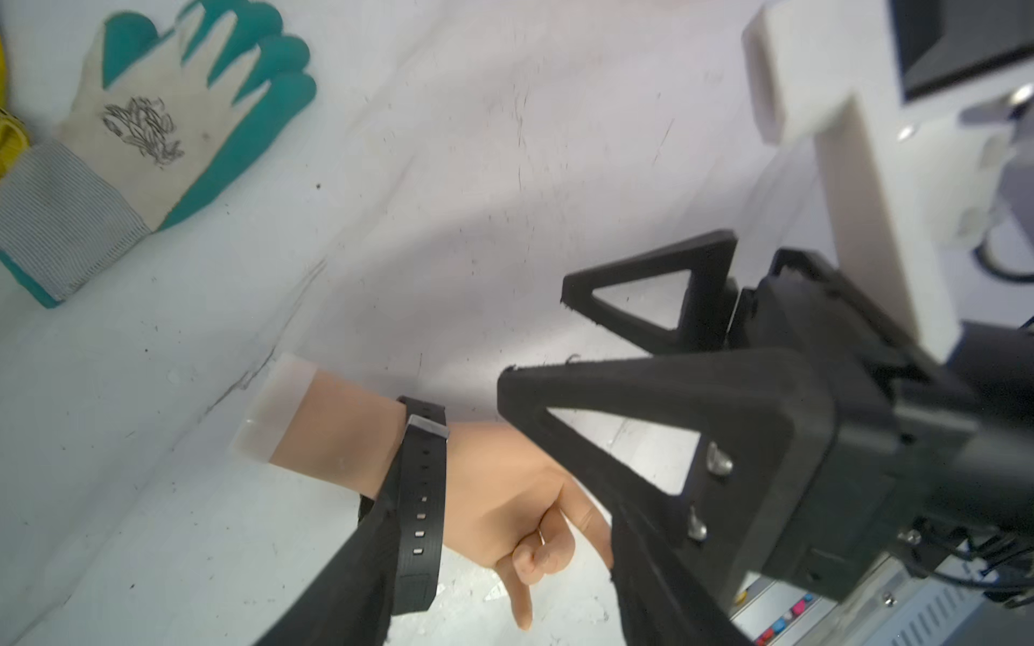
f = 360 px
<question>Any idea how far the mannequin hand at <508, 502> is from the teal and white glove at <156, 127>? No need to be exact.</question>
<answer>~317mm</answer>
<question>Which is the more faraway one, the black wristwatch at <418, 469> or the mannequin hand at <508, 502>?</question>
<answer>the mannequin hand</answer>
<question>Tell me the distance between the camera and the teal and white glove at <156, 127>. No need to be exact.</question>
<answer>~235mm</answer>
